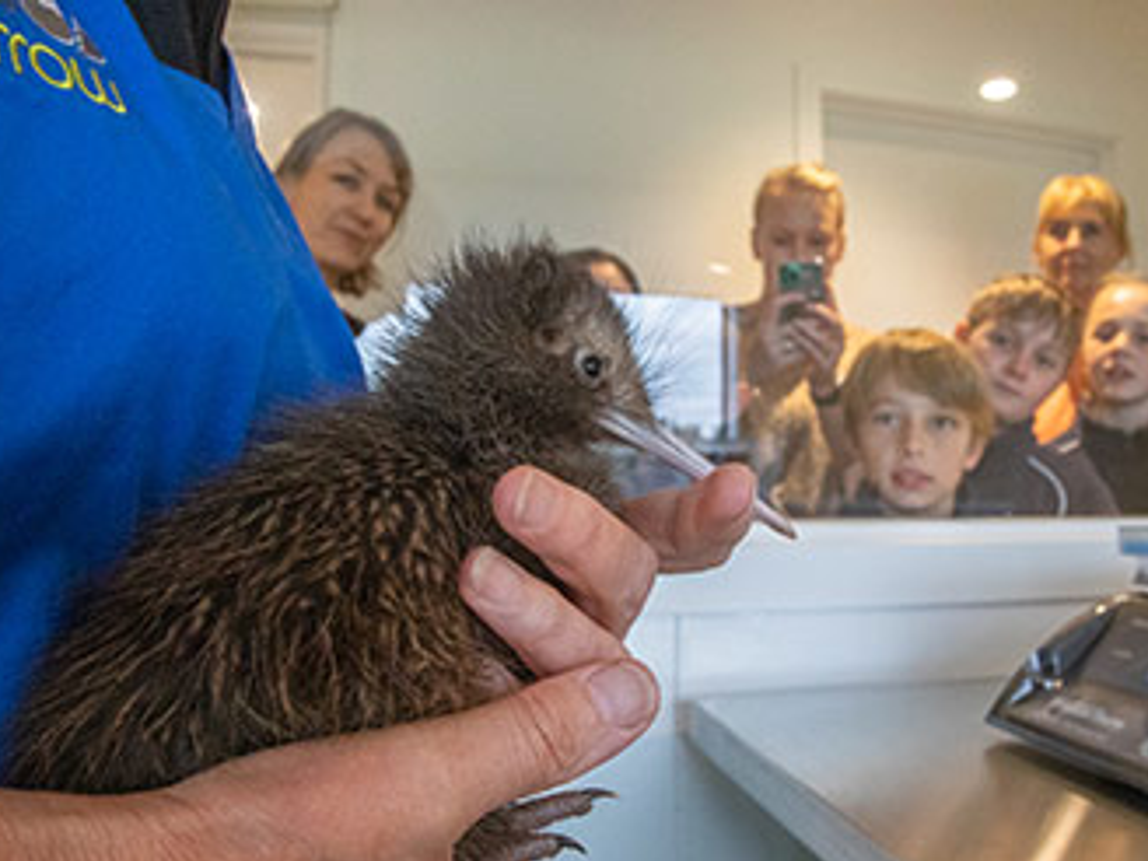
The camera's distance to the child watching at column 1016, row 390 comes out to 1.79 m.
